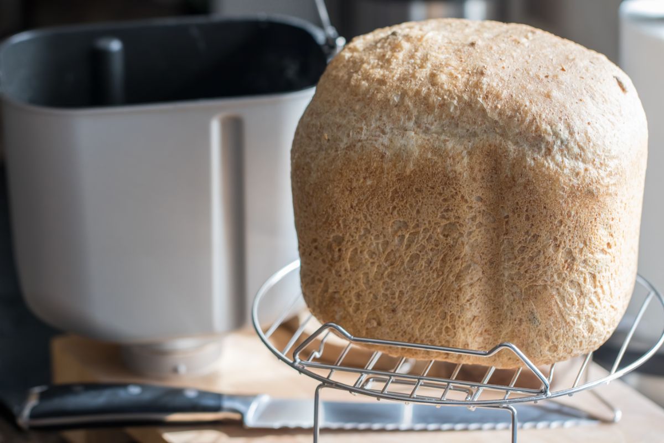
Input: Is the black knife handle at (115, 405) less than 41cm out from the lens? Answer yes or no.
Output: no
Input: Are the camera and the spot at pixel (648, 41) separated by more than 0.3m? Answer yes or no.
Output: yes
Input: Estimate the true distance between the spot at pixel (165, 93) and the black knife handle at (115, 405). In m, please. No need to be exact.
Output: approximately 0.21m
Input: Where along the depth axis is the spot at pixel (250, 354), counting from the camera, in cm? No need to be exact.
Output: approximately 76cm
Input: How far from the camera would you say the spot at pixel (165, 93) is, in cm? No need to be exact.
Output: approximately 78cm
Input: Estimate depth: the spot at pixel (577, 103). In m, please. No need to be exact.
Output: approximately 0.54m
